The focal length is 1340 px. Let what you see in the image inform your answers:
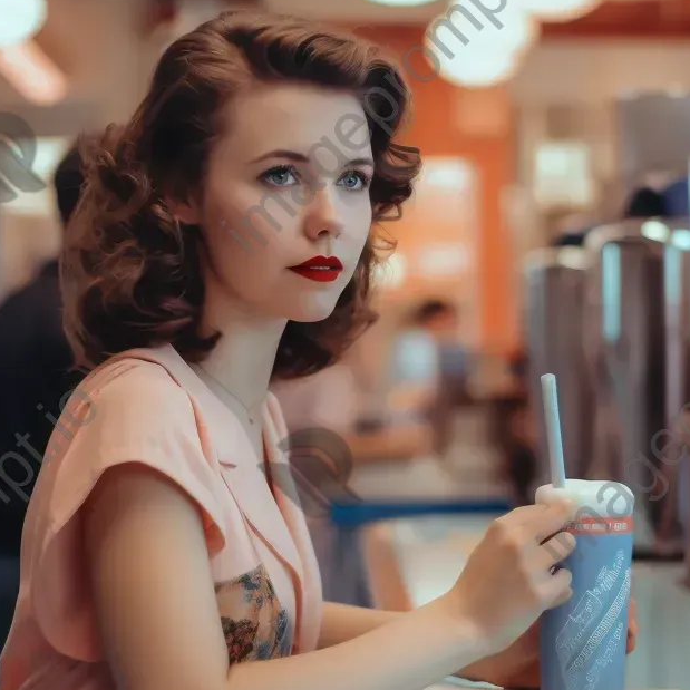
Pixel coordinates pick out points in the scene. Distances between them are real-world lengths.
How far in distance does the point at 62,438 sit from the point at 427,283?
967 cm

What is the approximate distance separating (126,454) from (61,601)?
0.15 meters

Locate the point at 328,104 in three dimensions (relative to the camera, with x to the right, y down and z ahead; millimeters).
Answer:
(-14, -216, 1217)

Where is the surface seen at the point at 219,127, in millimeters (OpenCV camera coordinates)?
(-111, -192, 1207)

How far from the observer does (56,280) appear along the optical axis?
248 centimetres

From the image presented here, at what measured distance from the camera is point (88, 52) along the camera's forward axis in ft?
26.8

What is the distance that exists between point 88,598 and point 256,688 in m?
0.19

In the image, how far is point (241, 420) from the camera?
130cm

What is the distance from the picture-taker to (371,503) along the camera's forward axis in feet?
10.8

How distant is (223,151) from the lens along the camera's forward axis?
1.21 m

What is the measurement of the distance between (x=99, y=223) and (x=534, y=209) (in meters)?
7.56

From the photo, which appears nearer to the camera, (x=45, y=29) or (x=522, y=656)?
(x=522, y=656)

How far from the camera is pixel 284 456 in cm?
141

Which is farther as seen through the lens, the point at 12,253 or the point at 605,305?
the point at 12,253

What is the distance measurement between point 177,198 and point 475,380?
24.4 feet

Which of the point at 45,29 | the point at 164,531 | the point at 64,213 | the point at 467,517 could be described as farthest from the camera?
the point at 45,29

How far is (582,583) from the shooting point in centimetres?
114

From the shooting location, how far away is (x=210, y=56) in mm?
1213

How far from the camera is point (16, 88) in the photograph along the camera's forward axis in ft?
26.3

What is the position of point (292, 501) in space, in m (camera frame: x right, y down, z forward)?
(-0.05, 0.16, 1.36)

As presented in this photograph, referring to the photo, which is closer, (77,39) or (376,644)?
(376,644)

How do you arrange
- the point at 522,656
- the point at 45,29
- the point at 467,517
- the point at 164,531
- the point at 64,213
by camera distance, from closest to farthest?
the point at 164,531 < the point at 522,656 < the point at 64,213 < the point at 467,517 < the point at 45,29

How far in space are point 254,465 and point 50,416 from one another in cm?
116
